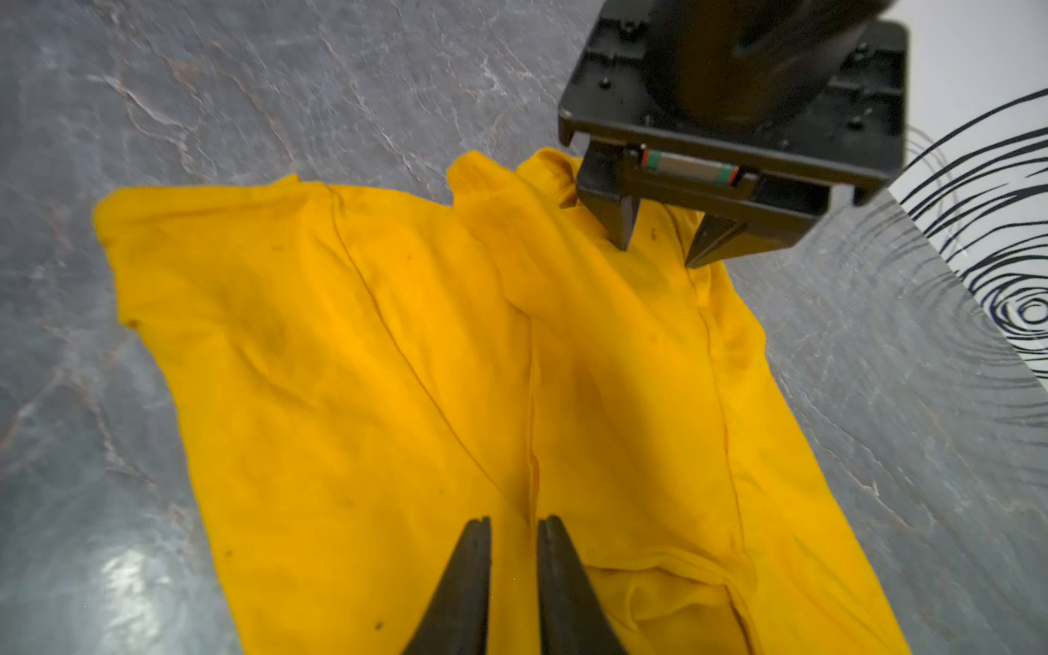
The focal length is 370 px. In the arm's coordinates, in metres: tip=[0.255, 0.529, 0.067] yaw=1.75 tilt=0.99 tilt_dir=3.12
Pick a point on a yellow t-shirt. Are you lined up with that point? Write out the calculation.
Yellow t-shirt: pixel (423, 367)
Spot straight below the gripper: (478, 536)
Offset right in the image ≈ -0.027 m
Offset up in the image ≈ 0.056 m
Image right, in the arm's axes = (cos(yaw), sin(yaw)) = (cos(1.75), sin(1.75)) = (-0.178, 0.984)
Image up, in the arm's axes = (-sin(yaw), cos(yaw)) = (-0.984, -0.178)
Move = offset right × image right + offset up × image up = -0.027 × (-0.178, 0.984) + 0.056 × (-0.984, -0.178) = (-0.050, -0.037) m
Goal = tip + move = (0.255, 0.529) + (-0.050, -0.037) = (0.205, 0.492) m
Distance to move = √((-0.050)² + (-0.037)²) = 0.062 m
Lined up (within 0.02 m)? 0.062 ≥ 0.02, so no
